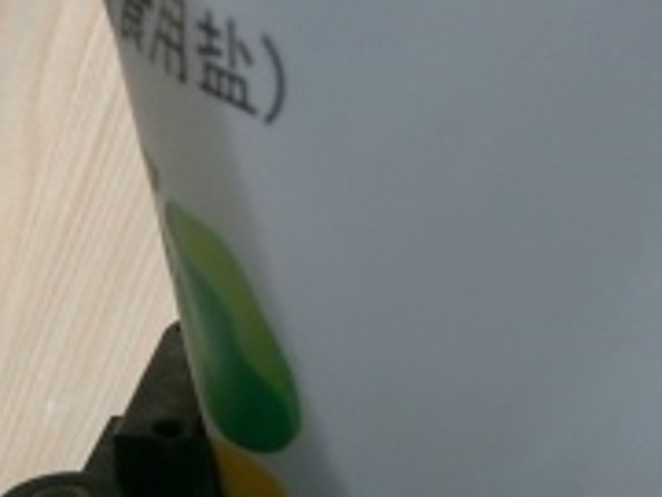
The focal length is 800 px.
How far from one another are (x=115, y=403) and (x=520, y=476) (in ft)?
1.109

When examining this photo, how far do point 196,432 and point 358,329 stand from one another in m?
0.028

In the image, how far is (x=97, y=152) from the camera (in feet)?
0.906

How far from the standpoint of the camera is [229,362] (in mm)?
68

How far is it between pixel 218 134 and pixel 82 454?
0.346 m

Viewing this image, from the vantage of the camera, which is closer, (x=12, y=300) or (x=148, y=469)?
(x=148, y=469)

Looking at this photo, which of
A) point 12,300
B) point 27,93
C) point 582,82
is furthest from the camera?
point 12,300

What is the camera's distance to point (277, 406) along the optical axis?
0.219ft

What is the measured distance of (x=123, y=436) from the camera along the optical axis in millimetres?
79

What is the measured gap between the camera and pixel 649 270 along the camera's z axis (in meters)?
0.053

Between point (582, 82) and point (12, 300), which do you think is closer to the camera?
point (582, 82)

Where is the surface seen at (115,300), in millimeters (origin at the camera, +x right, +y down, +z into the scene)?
(-90, 22, 331)

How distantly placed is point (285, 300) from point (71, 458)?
1.102 feet

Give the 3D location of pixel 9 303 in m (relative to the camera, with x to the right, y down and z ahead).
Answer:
(-0.109, 0.019, 0.269)

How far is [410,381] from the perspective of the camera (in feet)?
0.199

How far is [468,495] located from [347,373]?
0.014m

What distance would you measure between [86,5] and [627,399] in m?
0.221

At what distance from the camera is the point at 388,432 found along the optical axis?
0.208ft

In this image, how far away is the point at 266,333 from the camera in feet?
0.209

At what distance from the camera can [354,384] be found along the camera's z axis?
0.205 feet

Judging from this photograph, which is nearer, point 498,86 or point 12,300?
point 498,86

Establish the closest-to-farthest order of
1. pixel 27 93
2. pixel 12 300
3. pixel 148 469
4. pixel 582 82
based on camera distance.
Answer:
pixel 582 82, pixel 148 469, pixel 27 93, pixel 12 300

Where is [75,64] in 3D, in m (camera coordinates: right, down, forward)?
(-0.078, -0.055, 0.246)
